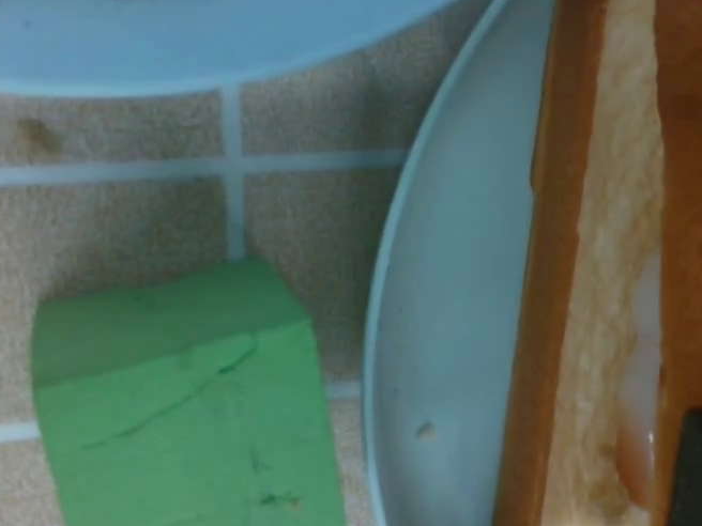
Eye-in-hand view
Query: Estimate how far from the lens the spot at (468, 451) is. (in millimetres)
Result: 173 millimetres
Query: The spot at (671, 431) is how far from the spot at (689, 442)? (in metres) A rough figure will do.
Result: 0.02 metres
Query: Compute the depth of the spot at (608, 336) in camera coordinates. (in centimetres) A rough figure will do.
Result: 16 centimetres
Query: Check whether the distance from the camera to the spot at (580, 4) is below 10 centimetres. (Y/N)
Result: N
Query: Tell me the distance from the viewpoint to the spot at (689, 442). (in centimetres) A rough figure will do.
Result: 11 centimetres
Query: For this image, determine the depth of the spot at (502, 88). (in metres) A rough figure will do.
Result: 0.16 metres
